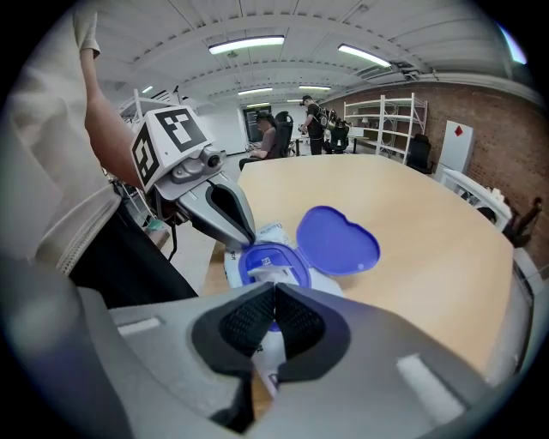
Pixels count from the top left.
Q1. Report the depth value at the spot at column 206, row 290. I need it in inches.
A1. 7.1

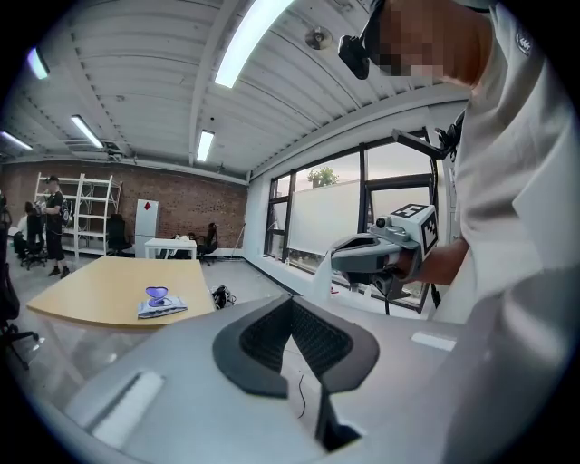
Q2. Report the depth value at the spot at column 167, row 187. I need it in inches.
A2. 122.0

